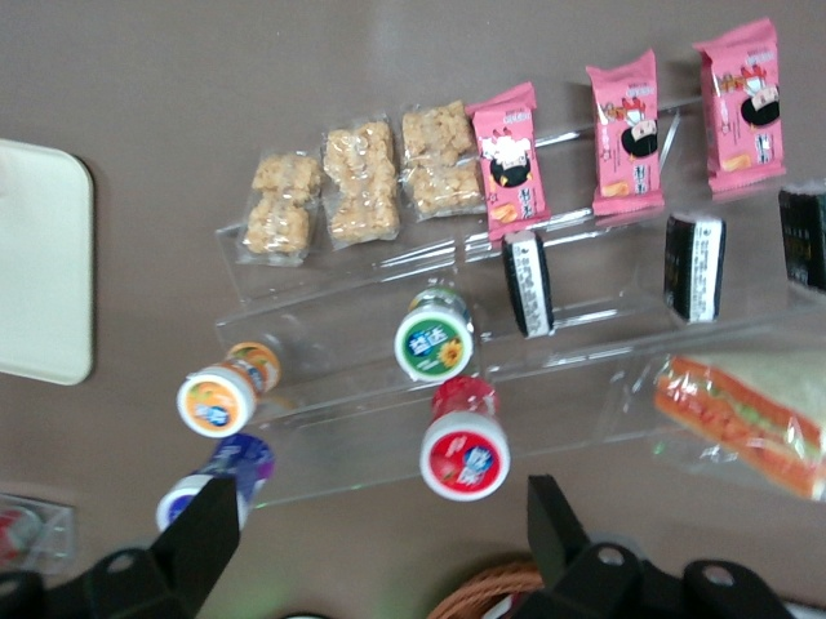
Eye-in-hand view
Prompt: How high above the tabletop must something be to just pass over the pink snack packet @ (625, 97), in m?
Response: 0.065 meters

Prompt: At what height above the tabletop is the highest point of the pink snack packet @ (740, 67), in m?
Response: 0.063 meters

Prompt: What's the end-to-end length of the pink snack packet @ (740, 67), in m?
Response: 0.123 meters

